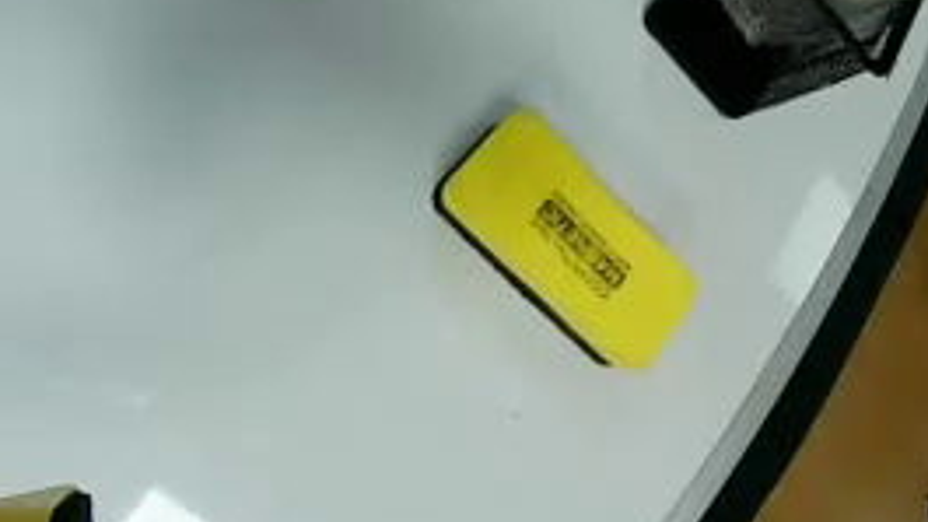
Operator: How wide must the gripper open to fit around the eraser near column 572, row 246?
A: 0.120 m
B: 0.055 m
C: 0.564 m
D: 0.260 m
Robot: B: 0.055 m
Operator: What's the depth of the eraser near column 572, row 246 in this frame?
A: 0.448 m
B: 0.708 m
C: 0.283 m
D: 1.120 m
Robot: C: 0.283 m
